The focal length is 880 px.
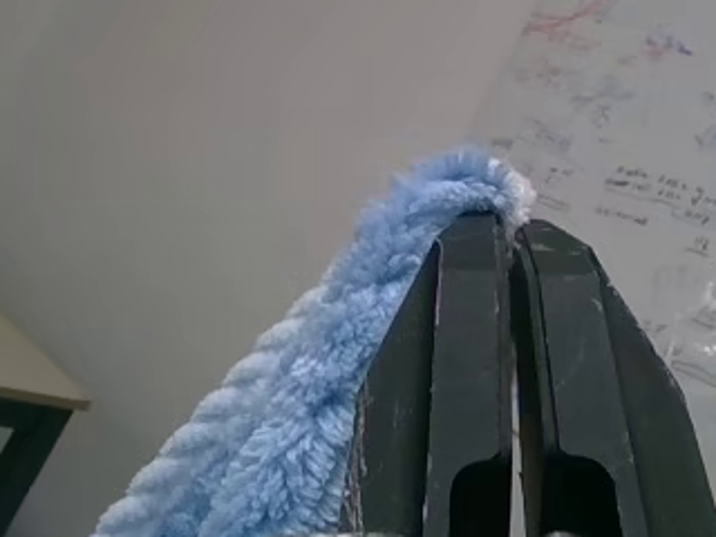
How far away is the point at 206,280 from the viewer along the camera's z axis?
1.56 meters

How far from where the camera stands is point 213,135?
1640 millimetres

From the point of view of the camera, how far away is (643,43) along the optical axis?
130.1 cm

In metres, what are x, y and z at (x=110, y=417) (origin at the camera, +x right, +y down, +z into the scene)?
(-0.425, 0.253, 1.586)

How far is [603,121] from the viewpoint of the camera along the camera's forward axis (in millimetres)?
1293

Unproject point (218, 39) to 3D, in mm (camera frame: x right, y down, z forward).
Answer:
(-274, -450, 1707)

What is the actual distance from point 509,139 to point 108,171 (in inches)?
31.83

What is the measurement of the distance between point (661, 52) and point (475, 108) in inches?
11.89

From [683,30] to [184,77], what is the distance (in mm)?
940

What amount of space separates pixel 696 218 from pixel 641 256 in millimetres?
92

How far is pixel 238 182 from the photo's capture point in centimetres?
158.3

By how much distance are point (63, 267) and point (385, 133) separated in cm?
68.6

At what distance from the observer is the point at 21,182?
1825 mm

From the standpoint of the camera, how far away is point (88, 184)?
68.59 inches

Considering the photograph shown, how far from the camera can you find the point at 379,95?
4.913ft

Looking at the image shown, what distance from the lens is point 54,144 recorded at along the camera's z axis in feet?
5.96

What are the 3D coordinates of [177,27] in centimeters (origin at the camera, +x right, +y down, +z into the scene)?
(-36.5, -48.7, 176.4)

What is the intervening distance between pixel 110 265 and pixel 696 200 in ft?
3.40
